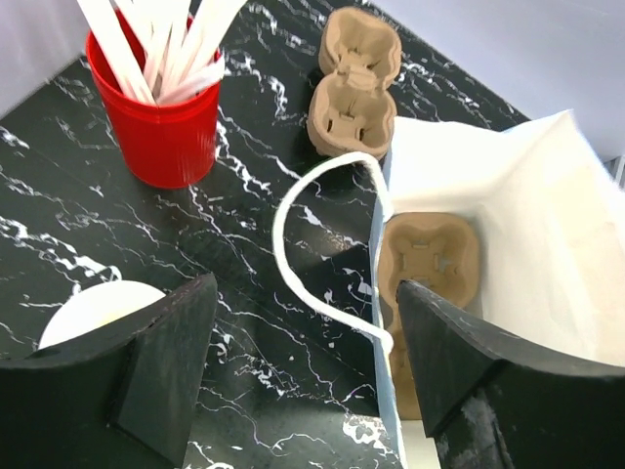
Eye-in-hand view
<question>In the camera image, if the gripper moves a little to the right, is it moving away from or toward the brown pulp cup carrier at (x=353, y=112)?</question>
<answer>Toward</answer>
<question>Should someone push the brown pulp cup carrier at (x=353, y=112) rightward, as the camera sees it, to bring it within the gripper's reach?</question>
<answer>No</answer>
